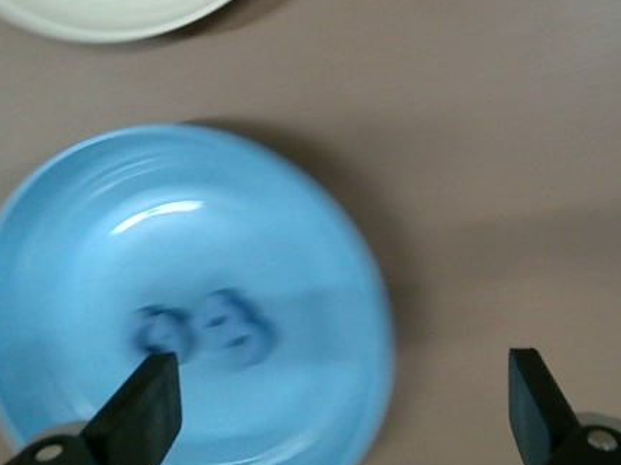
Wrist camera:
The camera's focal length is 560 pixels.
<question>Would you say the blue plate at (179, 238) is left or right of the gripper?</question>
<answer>That's left.</answer>
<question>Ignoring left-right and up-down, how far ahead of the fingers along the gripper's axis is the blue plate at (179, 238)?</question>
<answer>Approx. 9.7 cm.</answer>
